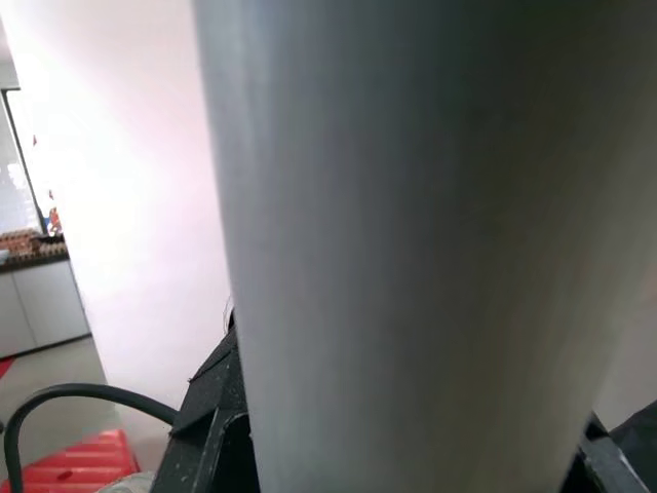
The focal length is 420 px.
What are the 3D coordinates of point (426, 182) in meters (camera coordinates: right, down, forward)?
(0.010, -0.006, 0.044)

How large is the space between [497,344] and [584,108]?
2.8 centimetres

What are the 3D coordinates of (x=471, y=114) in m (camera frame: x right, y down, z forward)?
(0.014, -0.013, 0.042)

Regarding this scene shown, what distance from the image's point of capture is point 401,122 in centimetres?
4.3

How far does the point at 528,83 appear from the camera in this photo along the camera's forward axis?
0.04 metres

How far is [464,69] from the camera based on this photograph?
0.04 meters

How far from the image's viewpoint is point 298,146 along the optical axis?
0.149 ft

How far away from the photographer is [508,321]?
0.05 m

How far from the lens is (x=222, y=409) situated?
0.07m

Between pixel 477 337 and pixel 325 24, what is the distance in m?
0.04

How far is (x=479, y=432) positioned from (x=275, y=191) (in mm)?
41

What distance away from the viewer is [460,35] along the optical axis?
41 millimetres

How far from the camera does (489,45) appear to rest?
0.134ft

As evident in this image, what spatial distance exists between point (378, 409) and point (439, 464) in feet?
0.04

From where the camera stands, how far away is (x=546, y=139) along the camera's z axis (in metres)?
0.04

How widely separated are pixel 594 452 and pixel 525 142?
0.05 m

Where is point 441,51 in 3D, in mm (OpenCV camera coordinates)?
(11, -19, 41)
